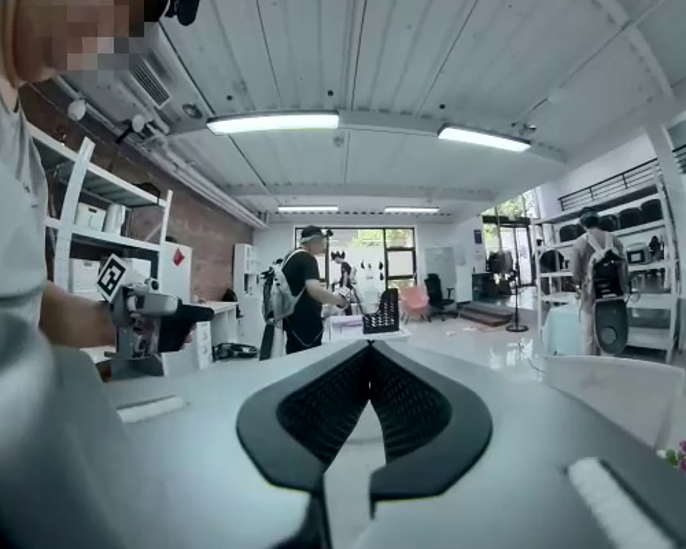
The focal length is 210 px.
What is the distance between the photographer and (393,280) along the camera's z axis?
16.515 ft

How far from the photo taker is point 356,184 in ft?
12.068

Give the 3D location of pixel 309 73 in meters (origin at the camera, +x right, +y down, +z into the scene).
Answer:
(-0.362, -1.709, 1.299)

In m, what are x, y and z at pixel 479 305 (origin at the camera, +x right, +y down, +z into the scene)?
(3.320, 0.866, 4.464)

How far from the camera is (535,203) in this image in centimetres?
441.9

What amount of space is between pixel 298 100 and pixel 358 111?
2.099ft

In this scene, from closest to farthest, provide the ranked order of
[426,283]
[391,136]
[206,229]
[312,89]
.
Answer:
[312,89], [391,136], [206,229], [426,283]

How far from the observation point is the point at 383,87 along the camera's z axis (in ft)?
4.652

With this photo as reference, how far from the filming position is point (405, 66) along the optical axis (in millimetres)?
1152

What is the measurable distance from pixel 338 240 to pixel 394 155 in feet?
9.030

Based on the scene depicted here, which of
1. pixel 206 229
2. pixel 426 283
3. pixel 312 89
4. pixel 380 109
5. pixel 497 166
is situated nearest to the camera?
pixel 312 89

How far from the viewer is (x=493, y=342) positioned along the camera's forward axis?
2752mm

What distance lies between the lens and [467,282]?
194.76 inches

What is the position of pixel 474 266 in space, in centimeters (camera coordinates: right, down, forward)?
(353.4, -11.6, 493.6)

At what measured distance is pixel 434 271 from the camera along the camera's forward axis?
16.288ft

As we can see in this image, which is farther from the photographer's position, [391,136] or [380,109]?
[391,136]

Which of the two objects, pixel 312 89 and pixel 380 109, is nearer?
pixel 312 89

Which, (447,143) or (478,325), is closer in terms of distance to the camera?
(447,143)

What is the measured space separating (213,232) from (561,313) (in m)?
5.403

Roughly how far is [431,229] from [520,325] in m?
3.081

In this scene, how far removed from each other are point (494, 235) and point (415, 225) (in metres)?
2.397

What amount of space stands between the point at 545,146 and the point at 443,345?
351.2 cm

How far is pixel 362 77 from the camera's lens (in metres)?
1.328
